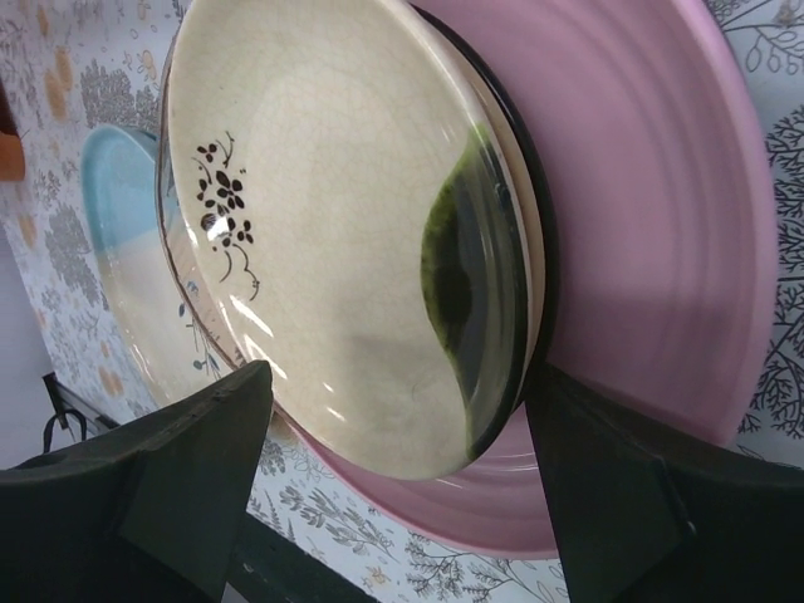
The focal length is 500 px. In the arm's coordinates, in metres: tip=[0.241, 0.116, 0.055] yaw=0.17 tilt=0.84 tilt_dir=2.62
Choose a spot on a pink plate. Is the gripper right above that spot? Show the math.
Pink plate: at (626, 88)
Going straight down, the gripper lands at: (403, 367)
Offset right in the picture ≈ 0.048 m
Offset up in the picture ≈ 0.078 m
Picture right, in the arm's axes = (cos(yaw), sin(yaw)) = (cos(0.17), sin(0.17)) = (0.986, 0.169)
Picture up, in the arm's axes = (-sin(yaw), cos(yaw)) = (-0.169, 0.986)
Move = offset right × picture right + offset up × picture up = 0.048 × (0.986, 0.169) + 0.078 × (-0.169, 0.986) = (0.034, 0.085) m
Target = tip + move = (0.241, 0.116) + (0.034, 0.085) = (0.275, 0.201) m
Distance to move = √(0.034² + 0.085²) = 0.092 m
Lined up (within 0.02 m)? 0.092 ≥ 0.02, so no
